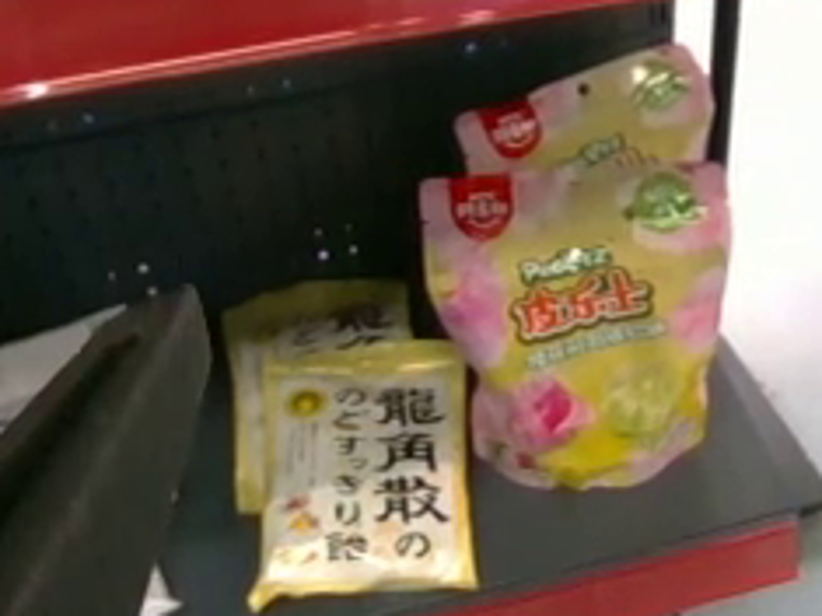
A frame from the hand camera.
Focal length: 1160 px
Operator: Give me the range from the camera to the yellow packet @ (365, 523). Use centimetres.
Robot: 69.5 cm.
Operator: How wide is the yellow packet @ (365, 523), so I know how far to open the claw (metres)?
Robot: 0.121 m.
